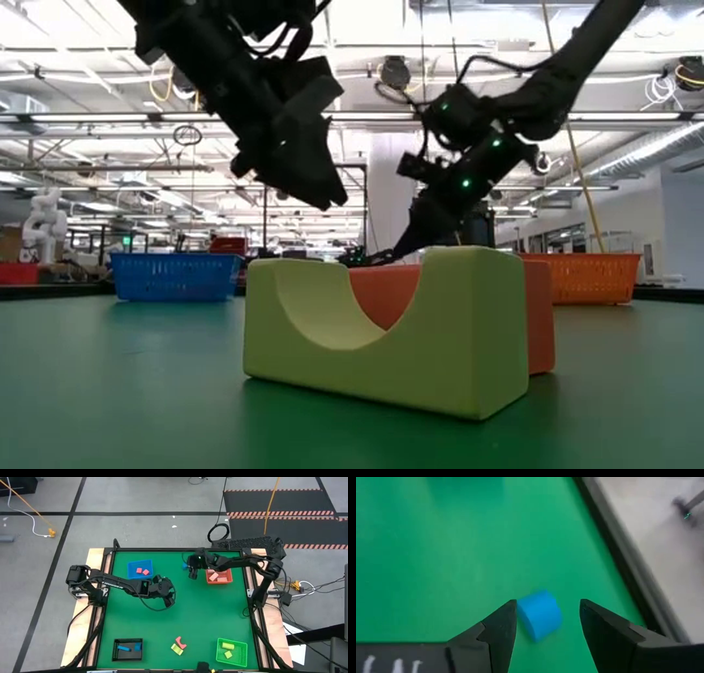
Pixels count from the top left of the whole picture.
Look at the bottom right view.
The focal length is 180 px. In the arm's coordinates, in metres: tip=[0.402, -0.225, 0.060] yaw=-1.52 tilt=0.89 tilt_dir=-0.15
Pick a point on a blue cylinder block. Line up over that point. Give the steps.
Blue cylinder block: at (540, 615)
Going straight down, the gripper lands at: (531, 621)
Gap right in the picture ≈ 0.007 m
Gap up in the picture ≈ 0.006 m
Picture right, in the arm's axes = (cos(yaw), sin(yaw)) = (cos(-1.52), sin(-1.52)) = (0.051, -0.999)
Picture up, in the arm's axes = (-sin(yaw), cos(yaw)) = (0.999, 0.051)
Move = gap right × picture right + gap up × picture up = 0.007 × (0.051, -0.999) + 0.006 × (0.999, 0.051) = (0.006, -0.007) m
New position = tip + move = (0.402, -0.225) + (0.006, -0.007) = (0.408, -0.232) m
Distance to move = √(0.006² + (-0.007)²) = 0.009 m
Lined up before the move (within 0.02 m)? 0.009 < 0.02, so yes
